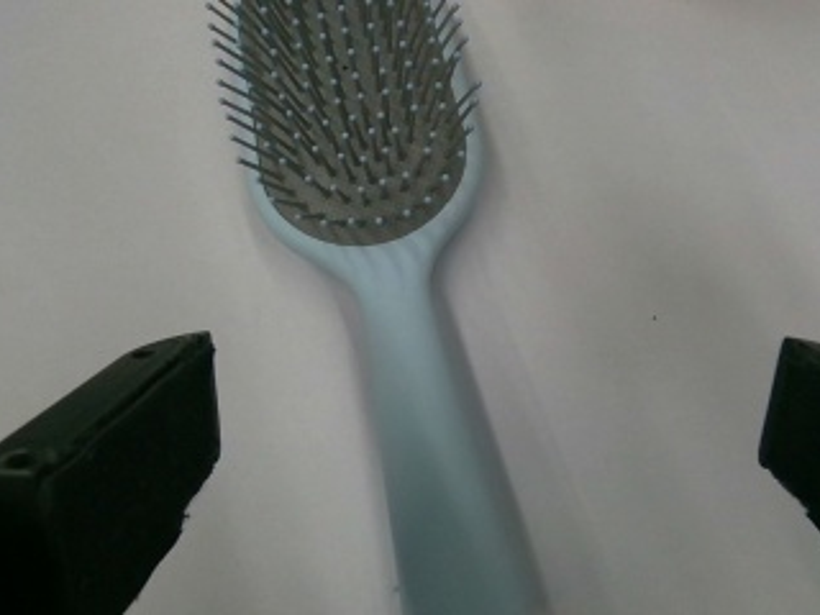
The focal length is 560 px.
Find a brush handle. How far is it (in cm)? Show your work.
Pixel: (465, 567)
Edge pixels: (384, 457), (490, 439)
Size in pixels = sqrt((490 - 384)**2 + (457 - 439)**2) = 108 px
Actual size ~ 3.1 cm
Depth = focal length * actual size / size in pixels = 560 * 3.1 / 108 = 16.1 cm
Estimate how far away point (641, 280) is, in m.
0.174
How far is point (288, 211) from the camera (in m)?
0.161
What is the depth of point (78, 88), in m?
0.192
